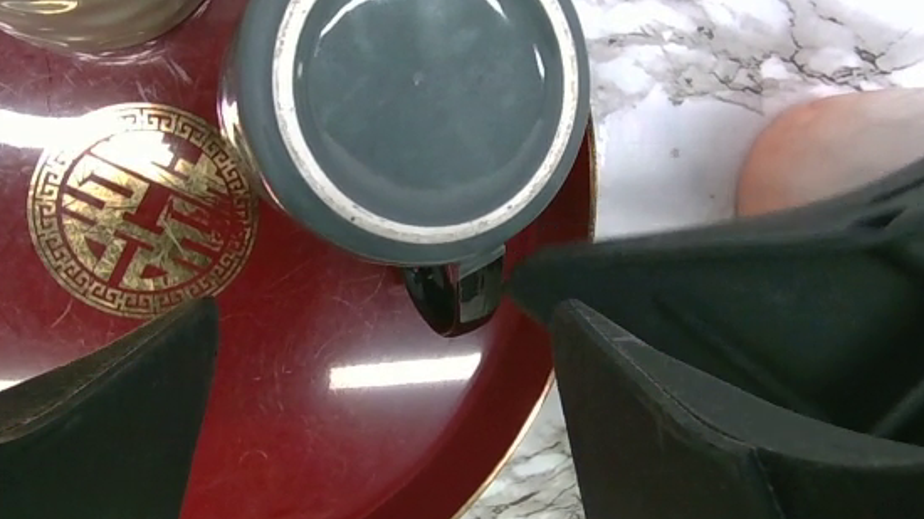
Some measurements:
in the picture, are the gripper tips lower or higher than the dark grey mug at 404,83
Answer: In the picture, the gripper tips appear lower than the dark grey mug at 404,83.
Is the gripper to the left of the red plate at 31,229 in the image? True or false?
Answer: False.
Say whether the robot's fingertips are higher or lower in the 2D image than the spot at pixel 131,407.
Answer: The robot's fingertips are higher in the 2D image.
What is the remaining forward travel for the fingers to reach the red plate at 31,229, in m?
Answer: Looks like 0.051 metres.
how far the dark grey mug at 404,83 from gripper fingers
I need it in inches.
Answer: That's about 2.0 inches.
